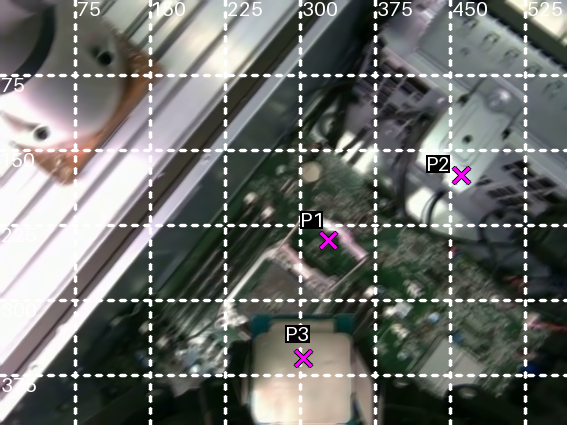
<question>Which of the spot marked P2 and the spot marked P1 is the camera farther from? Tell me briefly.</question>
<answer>The spot marked P1 is the farther one.</answer>
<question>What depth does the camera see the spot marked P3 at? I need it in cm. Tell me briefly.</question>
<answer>Close to 14.8cm.</answer>
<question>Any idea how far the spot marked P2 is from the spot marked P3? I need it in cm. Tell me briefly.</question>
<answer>My estimate is 17.9cm.</answer>
